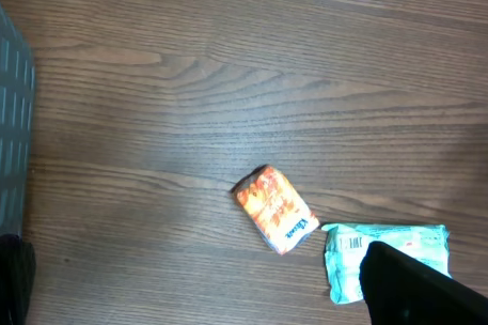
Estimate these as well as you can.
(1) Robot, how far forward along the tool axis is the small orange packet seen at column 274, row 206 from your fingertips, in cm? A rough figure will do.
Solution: 20cm
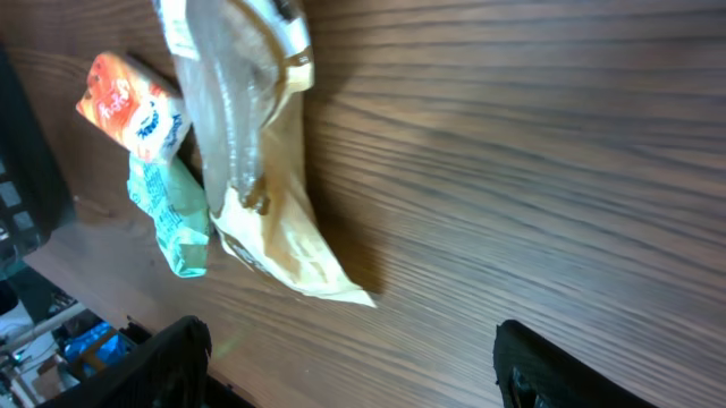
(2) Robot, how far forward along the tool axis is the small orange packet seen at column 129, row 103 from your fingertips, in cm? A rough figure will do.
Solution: 18cm
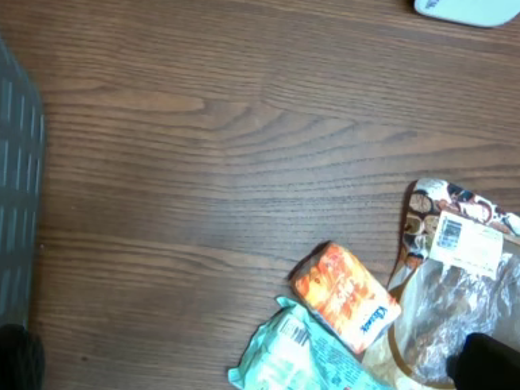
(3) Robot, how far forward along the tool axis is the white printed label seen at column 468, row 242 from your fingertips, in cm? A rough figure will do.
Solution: 22cm
